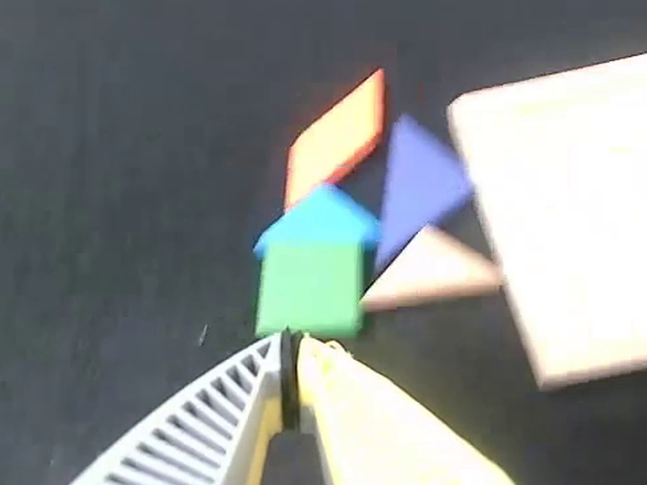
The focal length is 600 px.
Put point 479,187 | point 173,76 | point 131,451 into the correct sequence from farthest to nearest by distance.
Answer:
point 173,76
point 479,187
point 131,451

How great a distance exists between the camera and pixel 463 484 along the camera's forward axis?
8.4 cm

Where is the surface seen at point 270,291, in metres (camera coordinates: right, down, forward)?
(-0.019, 0.017, 0.216)

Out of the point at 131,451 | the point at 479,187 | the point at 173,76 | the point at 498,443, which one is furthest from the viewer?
the point at 173,76

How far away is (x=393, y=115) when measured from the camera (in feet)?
0.84

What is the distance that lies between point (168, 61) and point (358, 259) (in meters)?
0.15

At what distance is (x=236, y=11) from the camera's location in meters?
0.31

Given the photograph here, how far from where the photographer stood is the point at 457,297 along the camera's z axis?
0.693ft

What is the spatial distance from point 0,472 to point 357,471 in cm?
17.1

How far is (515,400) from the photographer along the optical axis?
191 mm

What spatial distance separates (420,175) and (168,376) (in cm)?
12.1

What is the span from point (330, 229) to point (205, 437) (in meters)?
0.14

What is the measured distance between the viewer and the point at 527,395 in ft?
0.63

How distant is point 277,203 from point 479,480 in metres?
0.17

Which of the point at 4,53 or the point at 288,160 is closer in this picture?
the point at 288,160

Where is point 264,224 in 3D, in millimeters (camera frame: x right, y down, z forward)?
(-24, -7, 241)

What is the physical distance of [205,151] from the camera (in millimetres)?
263

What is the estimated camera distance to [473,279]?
0.21 metres

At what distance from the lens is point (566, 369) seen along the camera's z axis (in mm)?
192

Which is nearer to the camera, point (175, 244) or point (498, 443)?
point (498, 443)

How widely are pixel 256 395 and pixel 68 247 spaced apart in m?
0.17

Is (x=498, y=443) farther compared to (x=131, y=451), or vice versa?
(x=498, y=443)

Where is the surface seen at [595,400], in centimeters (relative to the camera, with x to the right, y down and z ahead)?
(8.4, 4.8, 18.7)
